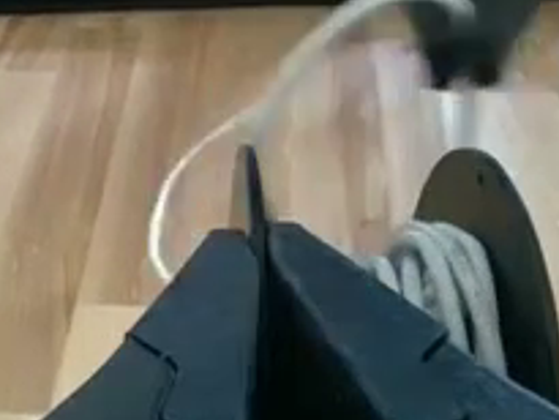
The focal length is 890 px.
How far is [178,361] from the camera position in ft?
0.230

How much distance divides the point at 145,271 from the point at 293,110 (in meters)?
0.127

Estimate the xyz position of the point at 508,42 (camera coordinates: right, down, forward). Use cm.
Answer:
(4.2, -3.1, 16.8)

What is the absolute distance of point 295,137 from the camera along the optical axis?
1.453 ft

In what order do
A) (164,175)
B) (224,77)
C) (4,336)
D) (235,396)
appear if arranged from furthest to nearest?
1. (224,77)
2. (164,175)
3. (4,336)
4. (235,396)

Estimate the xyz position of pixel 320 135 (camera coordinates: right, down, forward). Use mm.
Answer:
(19, -38, 444)

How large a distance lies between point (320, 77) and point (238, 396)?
42.1 cm

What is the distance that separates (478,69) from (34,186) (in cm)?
29.8

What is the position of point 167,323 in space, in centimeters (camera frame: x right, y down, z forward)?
(-1.0, 1.0, 7.7)

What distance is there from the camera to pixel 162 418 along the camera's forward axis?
0.202 ft

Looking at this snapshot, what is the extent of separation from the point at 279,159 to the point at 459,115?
0.308 feet

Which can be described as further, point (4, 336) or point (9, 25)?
point (9, 25)

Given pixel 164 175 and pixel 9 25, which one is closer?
pixel 164 175

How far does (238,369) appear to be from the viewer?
0.230 feet

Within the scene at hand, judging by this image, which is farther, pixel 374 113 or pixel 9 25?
pixel 9 25

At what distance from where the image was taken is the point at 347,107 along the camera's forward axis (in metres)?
0.458

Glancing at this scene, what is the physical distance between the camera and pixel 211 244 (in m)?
0.098

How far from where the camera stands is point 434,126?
44.5 centimetres

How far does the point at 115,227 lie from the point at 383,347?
0.338m

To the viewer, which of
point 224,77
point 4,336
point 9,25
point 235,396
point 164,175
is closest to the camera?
point 235,396

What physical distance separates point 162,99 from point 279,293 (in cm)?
38.9

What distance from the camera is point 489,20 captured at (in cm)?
16.7

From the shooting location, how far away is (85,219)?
40.4cm
